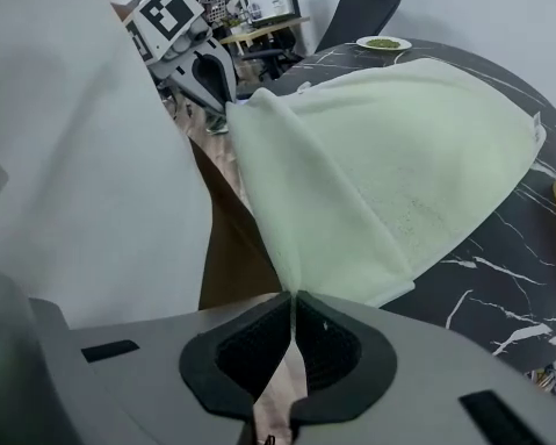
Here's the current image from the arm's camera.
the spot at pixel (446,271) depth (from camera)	11 centimetres
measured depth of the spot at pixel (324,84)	24 centimetres
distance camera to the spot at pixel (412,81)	18 centimetres
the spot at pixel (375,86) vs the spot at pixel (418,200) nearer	the spot at pixel (418,200)
